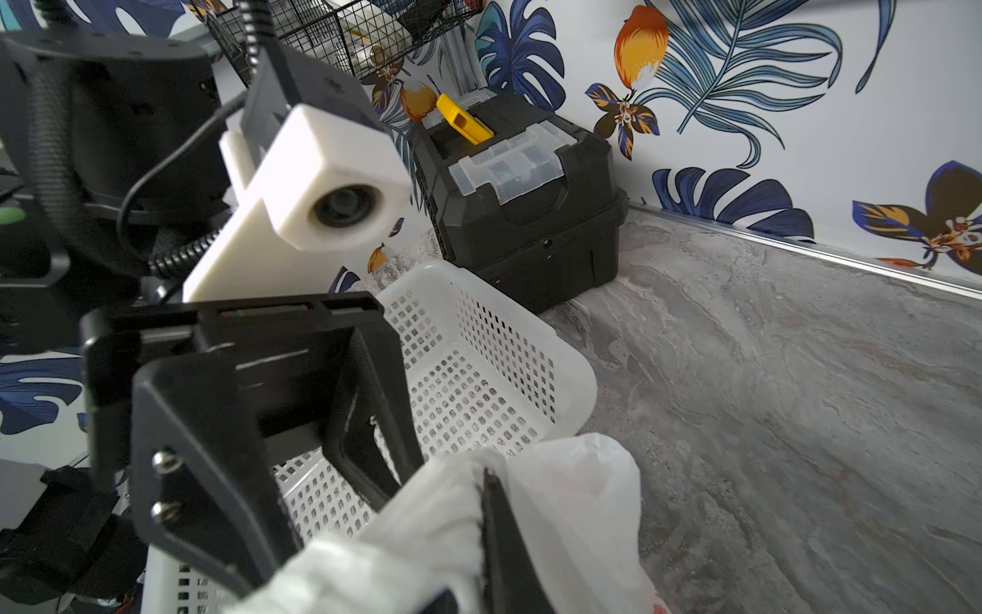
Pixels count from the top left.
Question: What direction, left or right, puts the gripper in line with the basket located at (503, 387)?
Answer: From what I can see, right.

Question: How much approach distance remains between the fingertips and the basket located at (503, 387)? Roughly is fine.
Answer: The basket located at (503, 387): 245 millimeters.

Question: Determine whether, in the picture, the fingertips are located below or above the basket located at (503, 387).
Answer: In the picture, the fingertips are below the basket located at (503, 387).

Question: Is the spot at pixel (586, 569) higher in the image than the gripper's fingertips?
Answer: No.

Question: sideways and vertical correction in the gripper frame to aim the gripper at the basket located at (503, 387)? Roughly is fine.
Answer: Move 28 millimeters to the right and 167 millimeters down.

